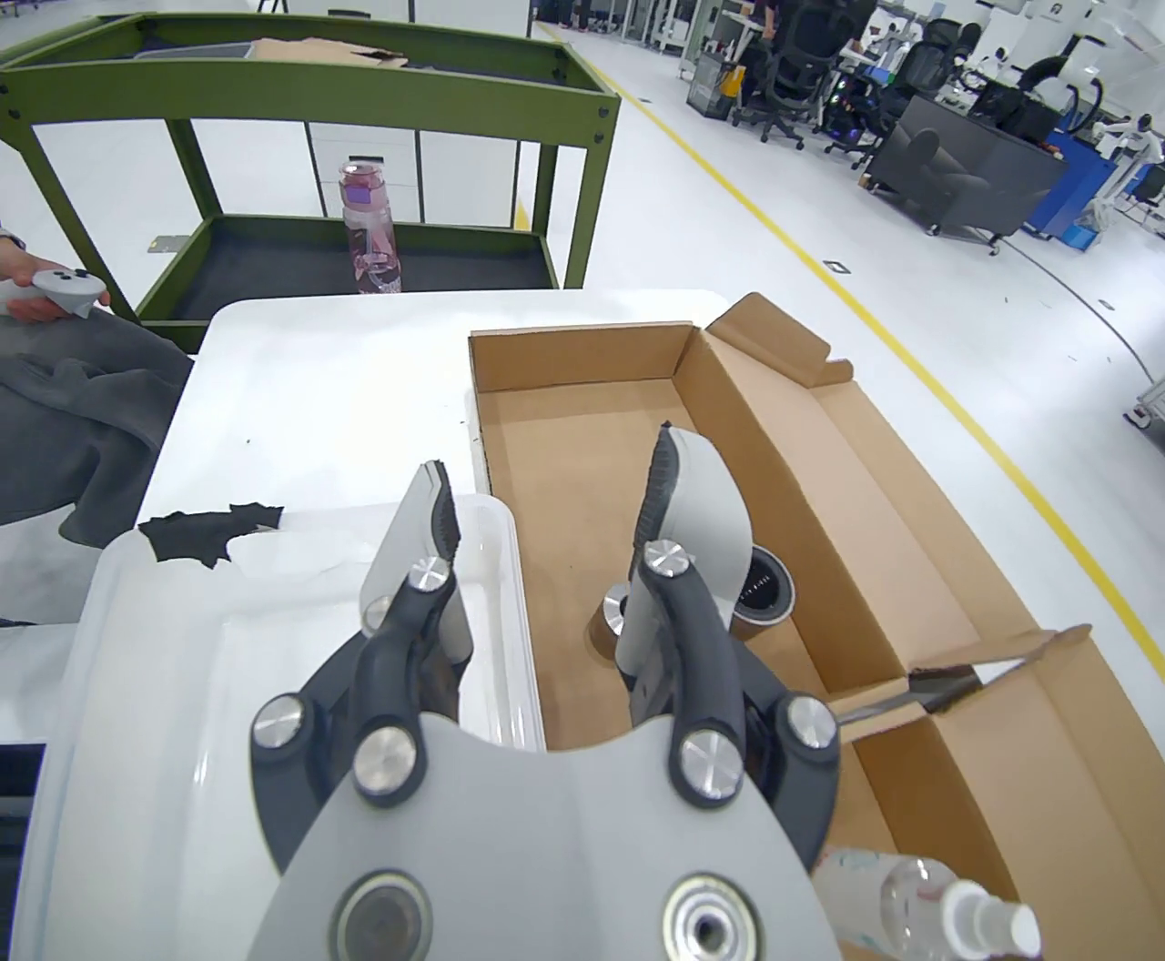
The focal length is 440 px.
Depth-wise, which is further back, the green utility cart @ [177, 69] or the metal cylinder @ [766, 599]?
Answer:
green utility cart
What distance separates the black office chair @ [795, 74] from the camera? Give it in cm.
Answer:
334.5
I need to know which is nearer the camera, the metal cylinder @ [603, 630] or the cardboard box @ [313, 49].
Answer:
metal cylinder
